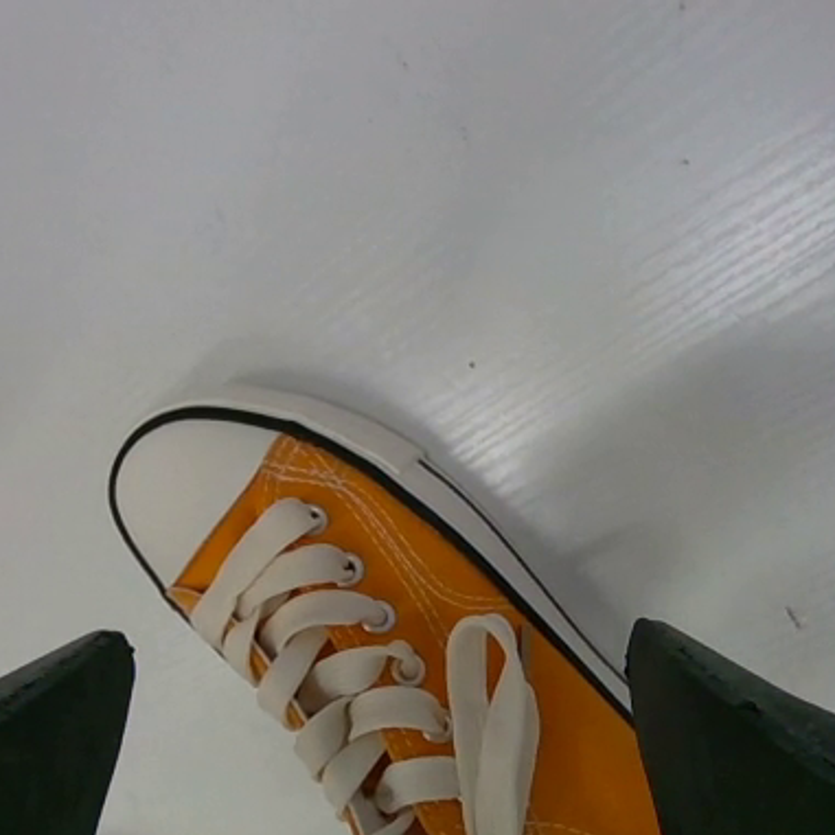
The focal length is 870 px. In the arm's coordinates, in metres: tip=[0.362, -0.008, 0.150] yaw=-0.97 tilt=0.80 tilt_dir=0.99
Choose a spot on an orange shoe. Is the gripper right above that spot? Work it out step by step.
Orange shoe: pixel (459, 722)
Spot straight below the gripper: (541, 539)
Offset right in the picture ~ -0.008 m
Offset up in the picture ~ -0.038 m
Picture right, in the arm's axes = (cos(yaw), sin(yaw)) = (cos(-0.97), sin(-0.97)) = (0.565, -0.825)
Picture up, in the arm's axes = (-sin(yaw), cos(yaw)) = (0.825, 0.565)
Move = offset right * picture right + offset up * picture up = -0.008 * (0.565, -0.825) + (-0.038) * (0.825, 0.565) = (-0.036, -0.015) m
New position = tip + move = (0.362, -0.008) + (-0.036, -0.015) = (0.326, -0.023) m
Distance to move = sqrt((-0.036)**2 + (-0.015)**2) = 0.039 m
Lined up (within 0.02 m)? 0.039 >= 0.02, so no
